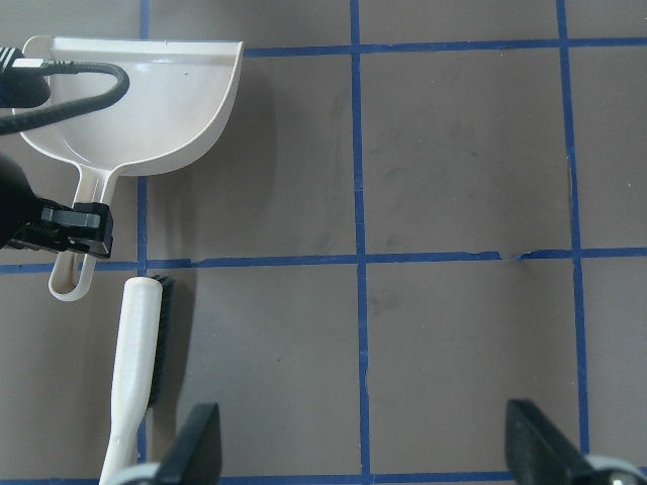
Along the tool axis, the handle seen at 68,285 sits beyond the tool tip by 26.2 centimetres.
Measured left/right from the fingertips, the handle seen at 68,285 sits 24.5 centimetres left.
